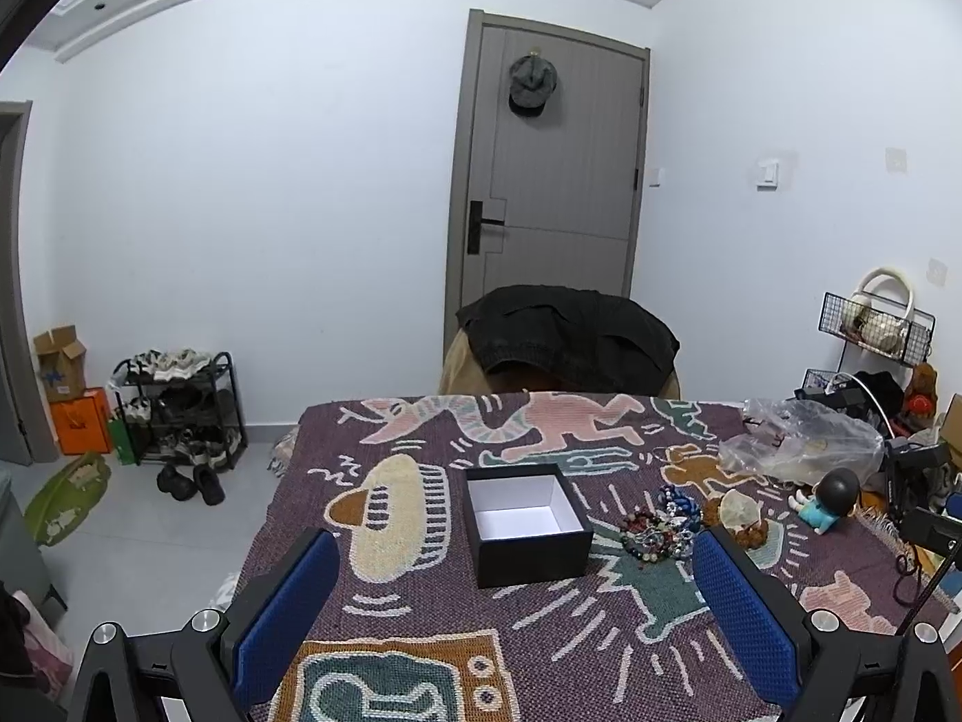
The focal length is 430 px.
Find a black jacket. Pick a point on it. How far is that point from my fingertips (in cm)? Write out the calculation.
Where the fingertips would meet: at (512, 516), depth ~ 13.1 cm
Black jacket: at (595, 341), depth ~ 90.0 cm
Forward = object depth - fingertip depth = 90.0 - 13.1 = 76.9 cm
Right of the fingertips ~ 17.8 cm
Down from the fingertips ~ -17.4 cm
Total distance = sqrt(forward**2 + right**2 + down**2) = sqrt(76.9**2 + 17.8**2 + (-17.4)**2) = 80.8 cm
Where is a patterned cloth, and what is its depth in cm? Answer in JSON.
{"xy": [595, 696], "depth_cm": 26.2}
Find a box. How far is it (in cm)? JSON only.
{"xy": [523, 518], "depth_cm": 46.0}
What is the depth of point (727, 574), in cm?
9.1
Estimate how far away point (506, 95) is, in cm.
147.1
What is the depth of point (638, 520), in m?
0.46
